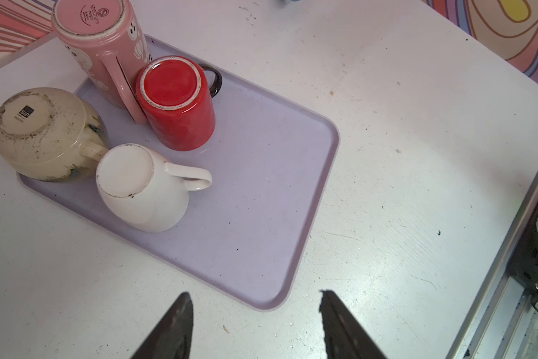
Look at the cream mug @ (x=143, y=185): is the tray @ (x=237, y=239) to its left or its right in the photo?
1. right 2. left
1
Quick one: in the image, is the pink mug @ (x=93, y=16) right of the tray @ (x=237, y=239) or left of it?
1. right 2. left
2
Down or up: in the picture, where is the tray @ (x=237, y=239) compared with the cream mug @ (x=143, y=185)?
1. up 2. down
2
Take the tray @ (x=237, y=239) as the reference point: in the frame, is the pink mug @ (x=93, y=16) up or down from it?
1. down 2. up
2
